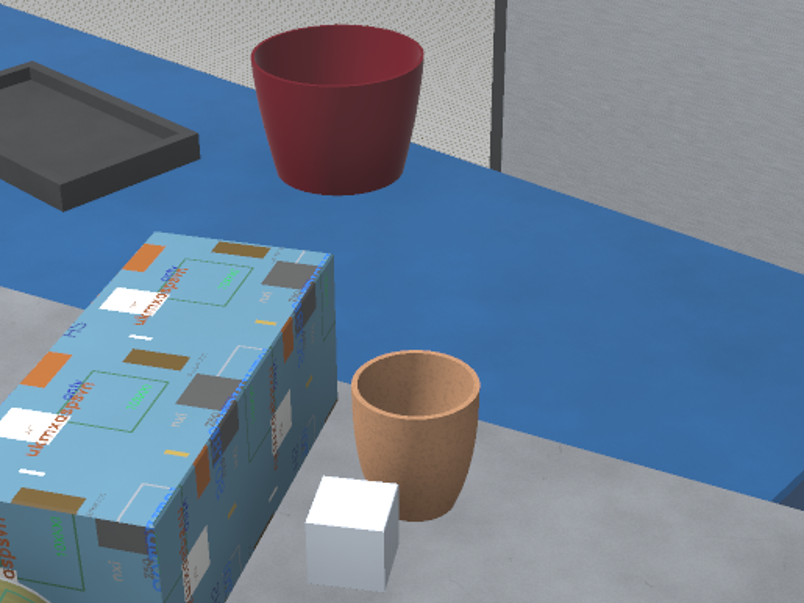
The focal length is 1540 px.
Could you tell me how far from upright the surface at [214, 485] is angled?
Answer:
0°
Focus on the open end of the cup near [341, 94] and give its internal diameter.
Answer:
87 mm
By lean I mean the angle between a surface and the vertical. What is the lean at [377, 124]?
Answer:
9°
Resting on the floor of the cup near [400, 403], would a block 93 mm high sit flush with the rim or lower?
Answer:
No
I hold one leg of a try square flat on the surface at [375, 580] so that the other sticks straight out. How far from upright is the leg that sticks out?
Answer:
90°
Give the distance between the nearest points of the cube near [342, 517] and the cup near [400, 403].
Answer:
7 mm
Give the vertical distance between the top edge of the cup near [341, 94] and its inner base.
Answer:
60 mm
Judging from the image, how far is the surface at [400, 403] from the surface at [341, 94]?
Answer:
238 mm
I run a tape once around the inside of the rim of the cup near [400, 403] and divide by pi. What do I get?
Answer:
42 mm
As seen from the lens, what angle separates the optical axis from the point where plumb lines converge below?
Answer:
60°
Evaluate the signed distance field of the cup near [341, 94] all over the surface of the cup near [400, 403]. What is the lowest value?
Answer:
233 mm
